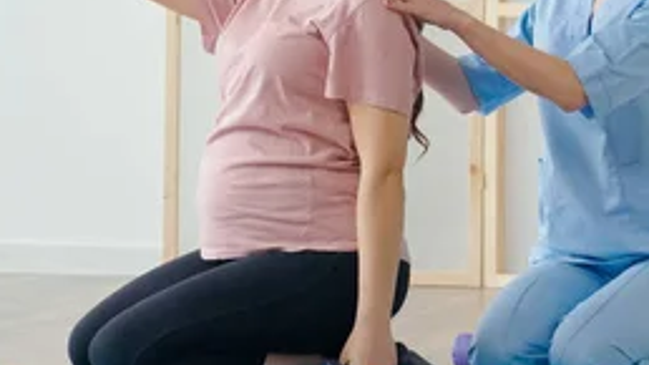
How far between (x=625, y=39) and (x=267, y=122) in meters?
0.60

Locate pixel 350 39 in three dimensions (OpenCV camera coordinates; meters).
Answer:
(0.04, -0.22, 3.16)

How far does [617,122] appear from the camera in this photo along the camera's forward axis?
347cm

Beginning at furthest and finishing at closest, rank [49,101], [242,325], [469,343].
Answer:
[49,101], [469,343], [242,325]

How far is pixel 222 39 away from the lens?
3.37m

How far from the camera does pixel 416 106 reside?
134 inches

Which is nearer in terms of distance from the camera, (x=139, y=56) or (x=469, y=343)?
(x=469, y=343)

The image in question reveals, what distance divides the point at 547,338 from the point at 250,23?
0.72 m

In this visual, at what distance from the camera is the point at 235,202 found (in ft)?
10.6

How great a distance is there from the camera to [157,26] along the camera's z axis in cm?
623

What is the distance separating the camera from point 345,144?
3246 millimetres

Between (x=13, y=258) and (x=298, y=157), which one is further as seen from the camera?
(x=13, y=258)

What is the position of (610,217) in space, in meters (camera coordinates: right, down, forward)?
(0.49, 0.06, 3.49)

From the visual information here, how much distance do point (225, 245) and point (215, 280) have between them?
0.41 feet

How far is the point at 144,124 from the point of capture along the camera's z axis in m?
6.23

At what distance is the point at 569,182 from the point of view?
3551 mm

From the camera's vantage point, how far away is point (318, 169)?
322cm

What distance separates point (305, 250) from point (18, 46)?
3.28 m

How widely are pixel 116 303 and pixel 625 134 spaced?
2.97 feet

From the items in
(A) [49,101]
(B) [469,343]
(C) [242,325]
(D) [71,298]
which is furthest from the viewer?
(A) [49,101]

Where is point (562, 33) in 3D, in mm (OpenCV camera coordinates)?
(419, -262, 3595)

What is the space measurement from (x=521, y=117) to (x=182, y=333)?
9.68 ft

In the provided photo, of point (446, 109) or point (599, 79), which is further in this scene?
point (446, 109)
